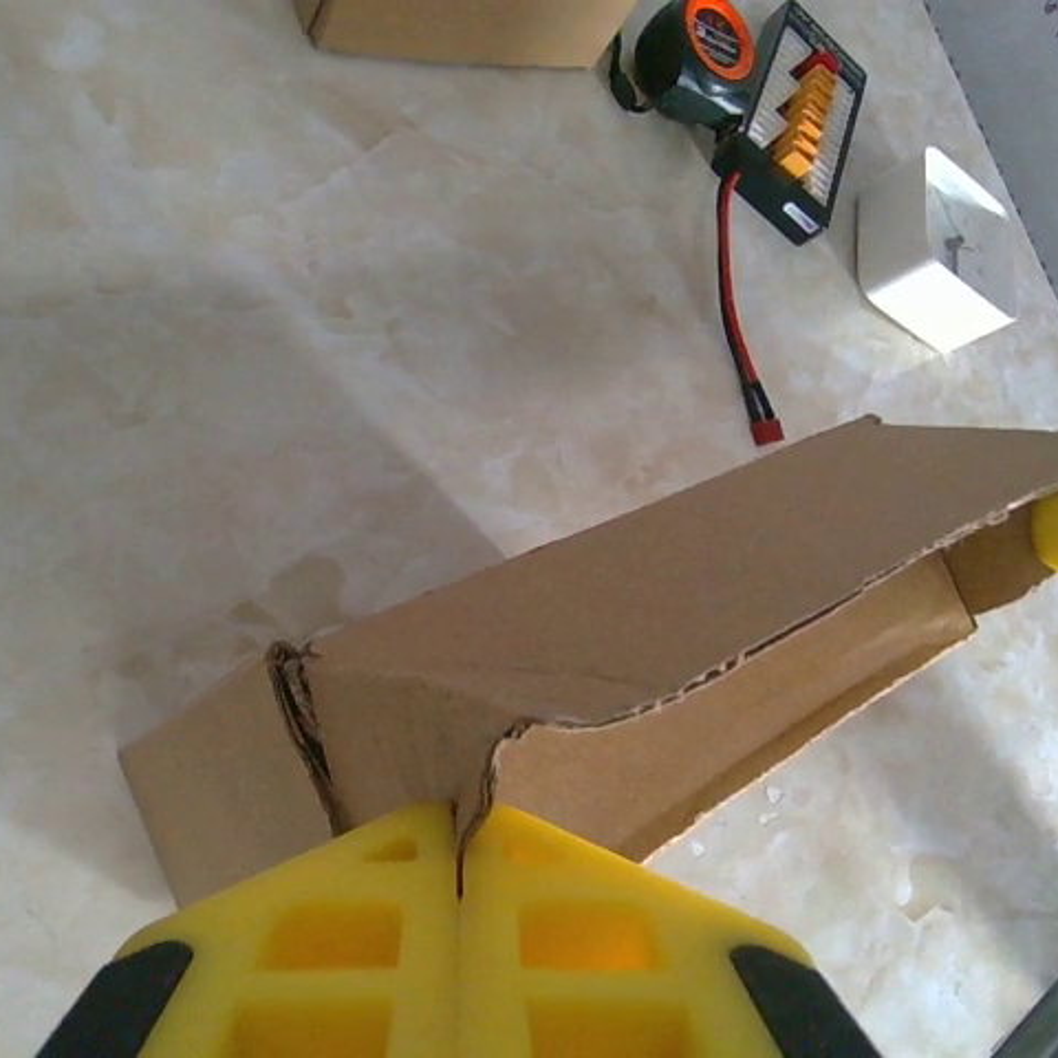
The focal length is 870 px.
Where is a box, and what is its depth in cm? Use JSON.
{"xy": [607, 682], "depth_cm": 8.7}
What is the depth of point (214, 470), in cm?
27.6
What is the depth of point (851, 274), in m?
0.476
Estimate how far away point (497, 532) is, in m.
0.321
